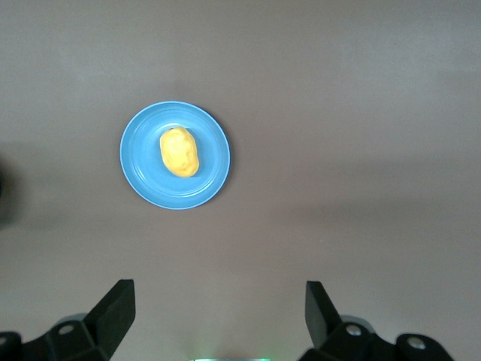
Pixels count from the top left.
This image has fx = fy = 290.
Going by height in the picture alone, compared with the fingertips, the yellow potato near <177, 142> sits higher.
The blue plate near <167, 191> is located 415 mm from the end effector's fingertips.
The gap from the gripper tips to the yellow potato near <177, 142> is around 364 mm.
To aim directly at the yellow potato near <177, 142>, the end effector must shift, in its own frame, up.
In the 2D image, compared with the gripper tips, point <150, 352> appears lower.
